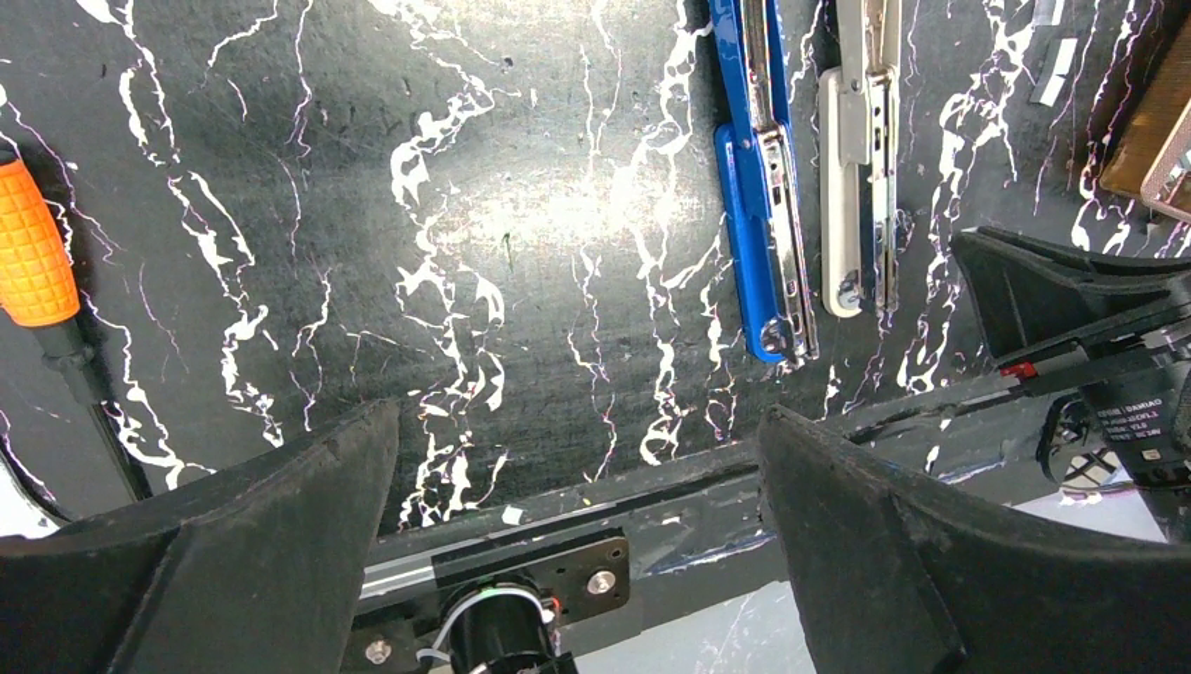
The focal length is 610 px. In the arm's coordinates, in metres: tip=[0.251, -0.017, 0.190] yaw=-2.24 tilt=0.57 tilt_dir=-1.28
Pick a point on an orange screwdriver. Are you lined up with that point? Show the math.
Orange screwdriver: at (35, 253)
Spot straight below the gripper: (458, 242)
Offset right in the picture: about -0.160 m
Offset up in the picture: about 0.015 m
Picture right, in the arm's axes = (cos(yaw), sin(yaw)) = (cos(-2.24), sin(-2.24)) = (-0.620, -0.784)
Picture up, in the arm's axes = (-sin(yaw), cos(yaw)) = (0.784, -0.620)
Move = offset right * picture right + offset up * picture up = -0.160 * (-0.620, -0.784) + 0.015 * (0.784, -0.620) = (0.111, 0.116) m
Goal = tip + move = (0.251, -0.017) + (0.111, 0.116) = (0.362, 0.099) m
Distance to move = sqrt(0.111^2 + 0.116^2) = 0.161 m
Lined up (within 0.02 m)? 0.161 >= 0.02, so no
